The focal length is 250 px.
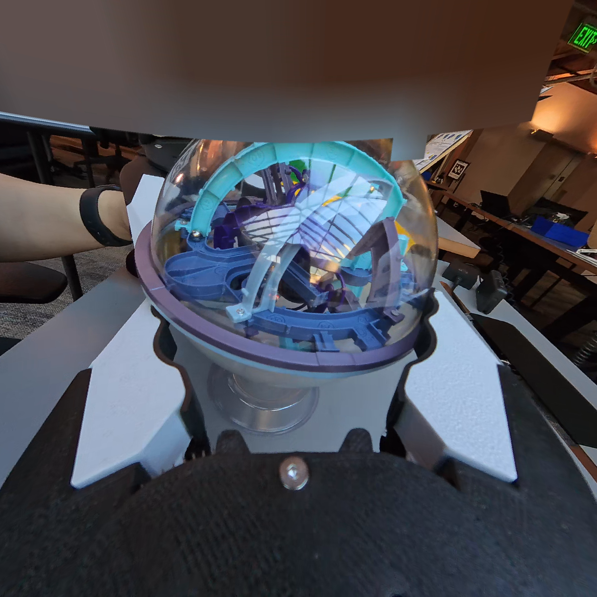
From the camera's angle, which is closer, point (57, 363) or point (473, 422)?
point (473, 422)

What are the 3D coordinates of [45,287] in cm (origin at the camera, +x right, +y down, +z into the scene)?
(-38.1, -1.7, 37.7)

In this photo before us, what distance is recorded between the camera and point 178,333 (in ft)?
0.898

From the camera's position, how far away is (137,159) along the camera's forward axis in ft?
0.654

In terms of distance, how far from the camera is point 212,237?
0.102 meters

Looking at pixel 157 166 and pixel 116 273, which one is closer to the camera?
pixel 157 166

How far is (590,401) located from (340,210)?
1.766 feet

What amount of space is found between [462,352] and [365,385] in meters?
0.219

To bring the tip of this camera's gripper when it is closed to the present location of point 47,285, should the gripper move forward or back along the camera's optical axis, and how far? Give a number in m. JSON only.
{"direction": "forward", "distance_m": 0.228}

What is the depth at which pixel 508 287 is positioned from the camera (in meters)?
2.020

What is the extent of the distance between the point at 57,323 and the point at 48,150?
248.6cm

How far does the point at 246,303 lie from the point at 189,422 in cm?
4.2

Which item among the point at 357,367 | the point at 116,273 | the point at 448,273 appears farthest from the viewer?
the point at 448,273

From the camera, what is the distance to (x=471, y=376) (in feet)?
0.245

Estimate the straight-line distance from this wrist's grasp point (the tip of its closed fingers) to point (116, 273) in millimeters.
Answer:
290

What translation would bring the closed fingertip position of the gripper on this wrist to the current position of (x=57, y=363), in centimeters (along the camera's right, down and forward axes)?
(-20.4, 6.9, 6.0)

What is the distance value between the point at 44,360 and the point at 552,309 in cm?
412.1

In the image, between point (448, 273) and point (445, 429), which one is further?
point (448, 273)

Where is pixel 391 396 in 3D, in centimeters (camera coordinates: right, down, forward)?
(10.4, 11.0, 28.3)

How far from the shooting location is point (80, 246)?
10.85 inches

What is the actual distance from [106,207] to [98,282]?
1.360 m

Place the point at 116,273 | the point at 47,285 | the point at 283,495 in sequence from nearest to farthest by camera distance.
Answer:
the point at 283,495, the point at 116,273, the point at 47,285

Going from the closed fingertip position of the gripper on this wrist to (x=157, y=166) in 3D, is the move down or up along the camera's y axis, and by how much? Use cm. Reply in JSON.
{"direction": "up", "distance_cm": 9.1}

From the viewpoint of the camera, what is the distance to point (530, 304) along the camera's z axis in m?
2.757

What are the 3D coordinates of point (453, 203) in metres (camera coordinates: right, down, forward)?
(1.713, -1.053, 2.768)

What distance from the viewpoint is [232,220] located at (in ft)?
0.330

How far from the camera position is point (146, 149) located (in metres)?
0.205
